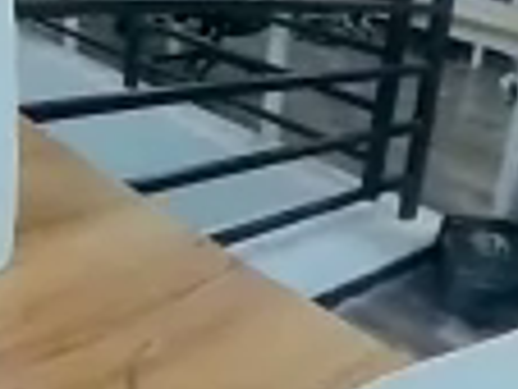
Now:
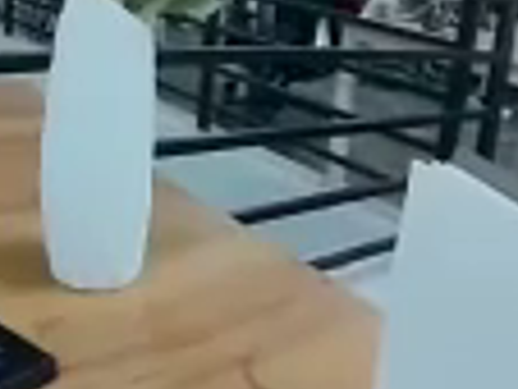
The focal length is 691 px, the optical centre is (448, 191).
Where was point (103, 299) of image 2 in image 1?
out of view
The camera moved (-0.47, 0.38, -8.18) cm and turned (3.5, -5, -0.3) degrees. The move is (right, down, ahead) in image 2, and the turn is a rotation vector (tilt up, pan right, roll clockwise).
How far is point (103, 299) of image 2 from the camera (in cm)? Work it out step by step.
Same point in image 1: out of view, so can't triangulate
Estimated depth ≈ 42.6 cm
